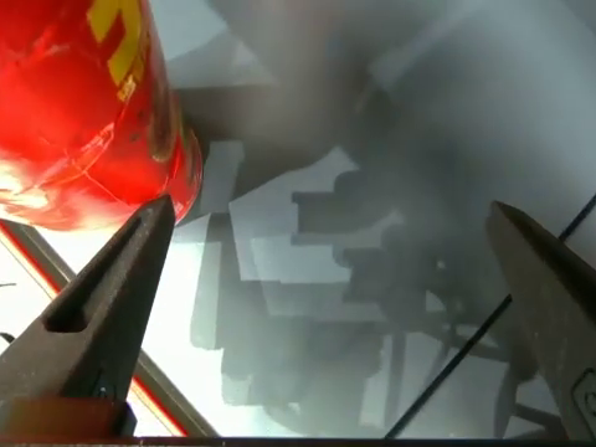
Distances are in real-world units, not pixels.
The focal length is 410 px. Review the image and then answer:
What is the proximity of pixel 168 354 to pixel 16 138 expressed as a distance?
0.413ft

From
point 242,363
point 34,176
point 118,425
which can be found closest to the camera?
point 118,425

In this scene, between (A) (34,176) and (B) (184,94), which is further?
(B) (184,94)

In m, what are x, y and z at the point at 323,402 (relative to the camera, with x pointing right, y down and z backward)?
(0.011, 0.078, -0.176)

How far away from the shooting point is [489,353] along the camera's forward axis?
7.52 inches

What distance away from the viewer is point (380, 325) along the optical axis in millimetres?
185

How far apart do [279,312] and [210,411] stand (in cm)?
5.1

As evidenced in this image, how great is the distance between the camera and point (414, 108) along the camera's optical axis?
0.684 ft

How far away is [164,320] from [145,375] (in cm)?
2.5

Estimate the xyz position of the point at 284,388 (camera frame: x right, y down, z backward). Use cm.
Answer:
(-0.6, 7.1, -17.5)

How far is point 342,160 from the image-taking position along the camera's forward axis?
0.20 m

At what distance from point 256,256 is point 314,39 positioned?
11.6 centimetres

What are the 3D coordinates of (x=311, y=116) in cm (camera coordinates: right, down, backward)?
(0.6, -5.3, -19.9)

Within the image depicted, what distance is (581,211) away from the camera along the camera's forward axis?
210 millimetres

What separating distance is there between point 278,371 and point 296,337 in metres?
0.02

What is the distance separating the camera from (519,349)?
0.19 m

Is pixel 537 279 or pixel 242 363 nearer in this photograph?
pixel 537 279

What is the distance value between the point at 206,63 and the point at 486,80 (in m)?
0.15

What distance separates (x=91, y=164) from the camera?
0.09 m

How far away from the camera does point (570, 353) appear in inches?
3.23

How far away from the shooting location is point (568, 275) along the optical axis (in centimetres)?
8.8

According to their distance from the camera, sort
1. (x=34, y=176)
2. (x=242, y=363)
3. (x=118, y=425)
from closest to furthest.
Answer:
(x=118, y=425), (x=34, y=176), (x=242, y=363)

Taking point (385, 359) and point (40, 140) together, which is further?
point (385, 359)
